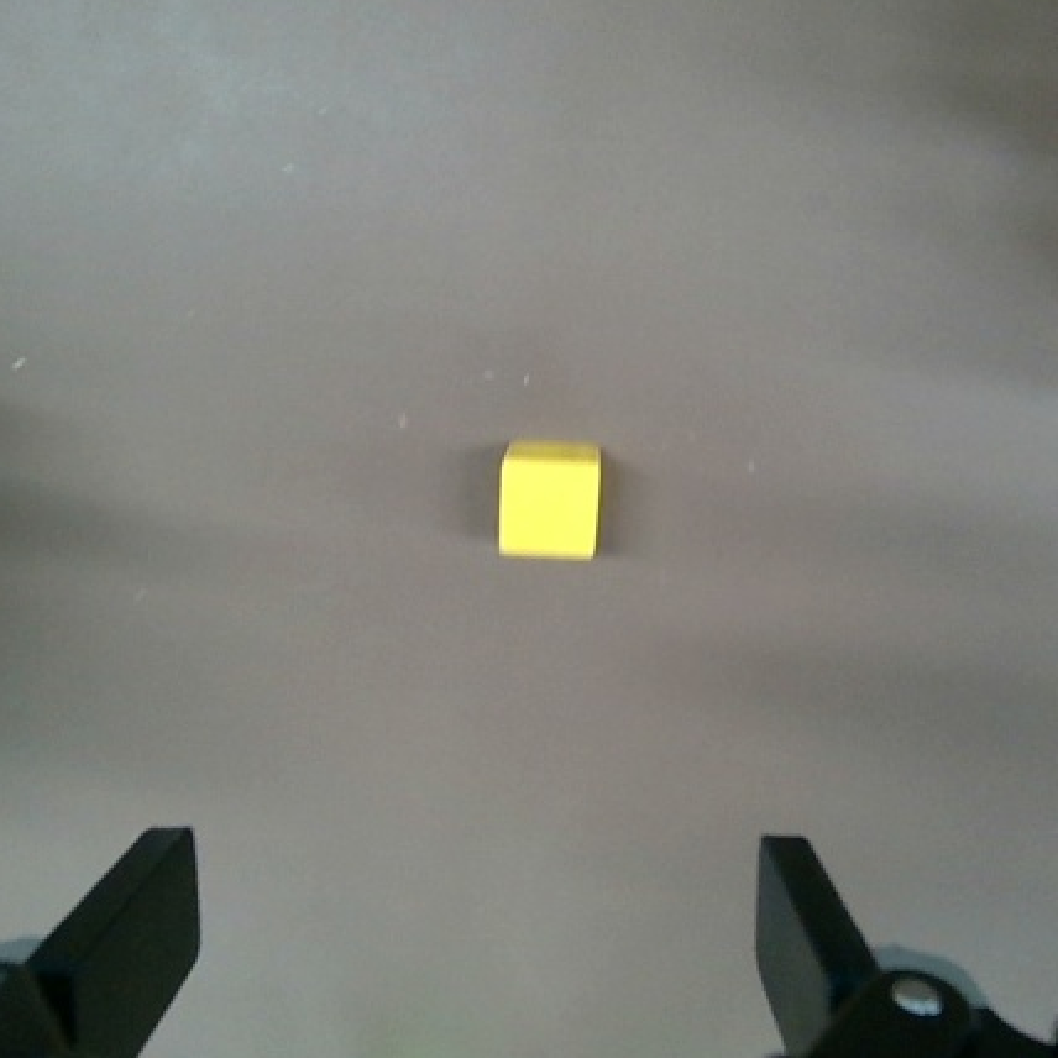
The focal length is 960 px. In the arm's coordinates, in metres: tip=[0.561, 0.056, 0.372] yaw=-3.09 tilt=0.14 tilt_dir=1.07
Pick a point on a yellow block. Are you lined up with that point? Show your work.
Yellow block: at (547, 475)
Going straight down, the gripper lands at: (567, 480)
Gap right in the image ≈ -0.011 m
Gap up in the image ≈ 0.002 m
Image right, in the arm's axes = (cos(yaw), sin(yaw)) = (cos(-3.09), sin(-3.09)) = (-0.999, -0.052)
Image up, in the arm's axes = (-sin(yaw), cos(yaw)) = (0.052, -0.999)
Move = gap right * image right + gap up * image up = -0.011 * (-0.999, -0.052) + 0.002 * (0.052, -0.999) = (0.011, -0.001) m
Goal = tip + move = (0.561, 0.056) + (0.011, -0.001) = (0.572, 0.055) m
Distance to move = sqrt(0.011^2 + (-0.001)^2) = 0.011 m
Lined up (within 0.02 m)? 0.011 < 0.02, so yes
